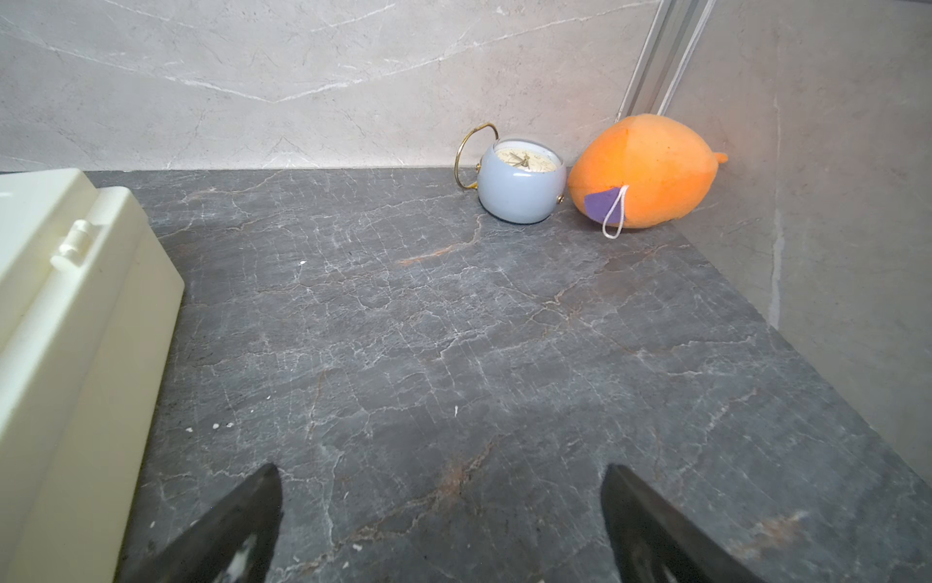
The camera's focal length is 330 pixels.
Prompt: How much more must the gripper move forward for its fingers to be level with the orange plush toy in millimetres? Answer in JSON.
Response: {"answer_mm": 223}

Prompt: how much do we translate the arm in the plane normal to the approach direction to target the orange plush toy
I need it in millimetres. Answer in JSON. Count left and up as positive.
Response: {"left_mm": -157, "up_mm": 54}

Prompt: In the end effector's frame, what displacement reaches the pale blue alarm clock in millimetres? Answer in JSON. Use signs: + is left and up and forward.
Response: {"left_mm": -58, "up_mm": 38, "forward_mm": 250}

